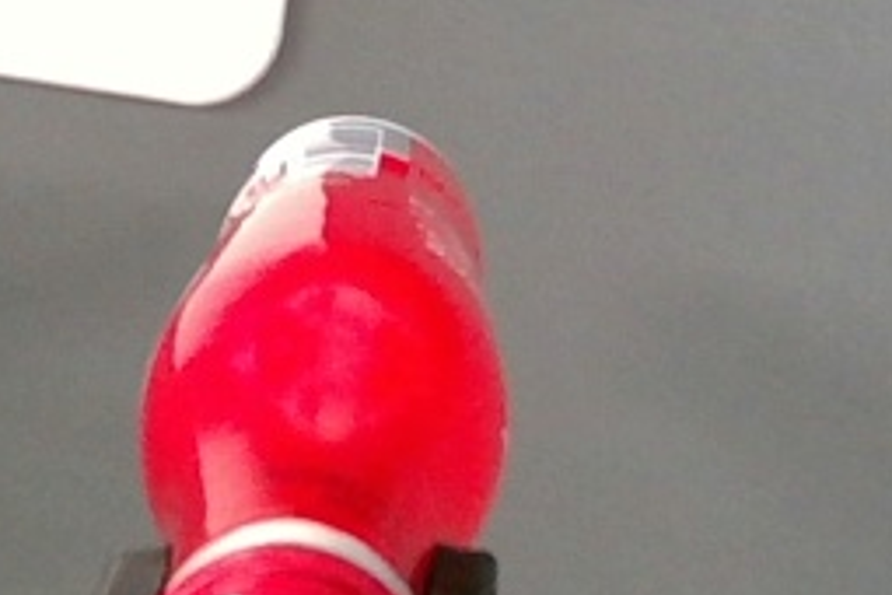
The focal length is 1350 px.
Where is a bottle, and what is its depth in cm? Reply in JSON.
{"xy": [327, 404], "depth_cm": 15.7}
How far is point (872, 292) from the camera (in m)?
0.540
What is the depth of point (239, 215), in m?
0.214
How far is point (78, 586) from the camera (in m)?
0.564
